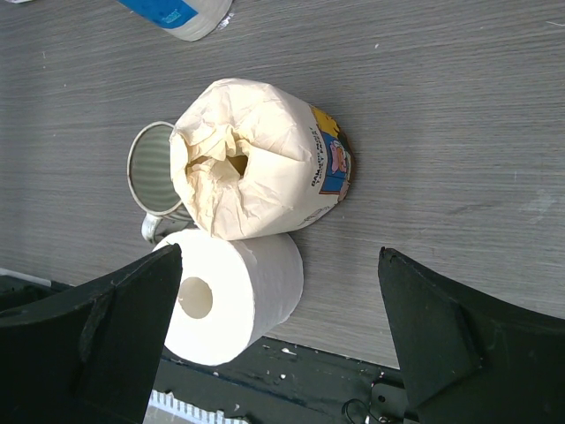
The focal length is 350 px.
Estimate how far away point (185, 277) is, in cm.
27.5
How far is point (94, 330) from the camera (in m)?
0.081
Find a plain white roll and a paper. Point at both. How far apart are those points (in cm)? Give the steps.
Plain white roll: at (242, 286), depth ~ 25.7 cm
Paper: at (261, 162), depth ~ 22.4 cm
Offset in the image plane ~ 8.9 cm
Depth offset = 25.7 - 22.4 = 3.3 cm
Distance = sqrt(offset in the image plane**2 + depth offset**2) = sqrt(8.9**2 + 3.3**2) = 9.5 cm
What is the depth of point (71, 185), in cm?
48.1
